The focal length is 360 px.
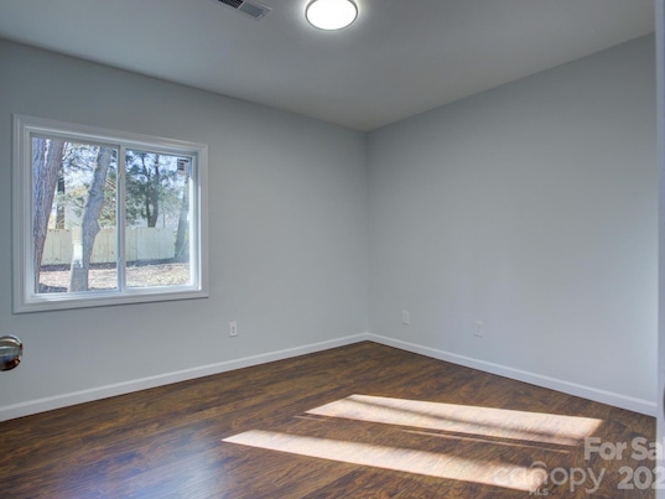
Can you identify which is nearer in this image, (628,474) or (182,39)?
(628,474)

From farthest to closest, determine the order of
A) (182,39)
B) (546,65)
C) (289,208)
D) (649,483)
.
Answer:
(289,208) → (546,65) → (182,39) → (649,483)

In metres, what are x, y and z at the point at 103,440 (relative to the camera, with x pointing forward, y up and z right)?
(2.19, -1.18, -1.42)

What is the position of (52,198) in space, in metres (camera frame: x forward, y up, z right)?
(2.67, 0.39, -2.13)

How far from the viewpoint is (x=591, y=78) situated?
2851 millimetres

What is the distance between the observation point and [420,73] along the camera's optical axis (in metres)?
3.05

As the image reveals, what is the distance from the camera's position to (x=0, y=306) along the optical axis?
239 centimetres

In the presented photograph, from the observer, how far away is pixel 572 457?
2.11 m

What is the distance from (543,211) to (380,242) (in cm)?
181

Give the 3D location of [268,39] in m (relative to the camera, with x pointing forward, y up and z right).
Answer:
(2.49, 1.46, -0.45)

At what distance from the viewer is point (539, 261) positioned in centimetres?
317

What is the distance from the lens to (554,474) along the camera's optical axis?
6.40 ft

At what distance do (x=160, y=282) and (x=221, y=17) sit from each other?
2155 mm

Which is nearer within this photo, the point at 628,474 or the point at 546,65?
the point at 628,474

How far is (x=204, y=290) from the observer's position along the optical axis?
3.30m

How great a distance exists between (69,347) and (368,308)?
10.3 ft

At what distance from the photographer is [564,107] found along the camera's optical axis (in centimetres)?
300

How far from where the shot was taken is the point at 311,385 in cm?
311

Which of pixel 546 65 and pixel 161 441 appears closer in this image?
pixel 161 441

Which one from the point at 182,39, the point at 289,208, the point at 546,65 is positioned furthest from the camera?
the point at 289,208

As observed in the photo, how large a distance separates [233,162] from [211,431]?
233 centimetres

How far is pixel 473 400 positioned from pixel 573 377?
85 centimetres

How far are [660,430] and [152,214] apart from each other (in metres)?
3.38
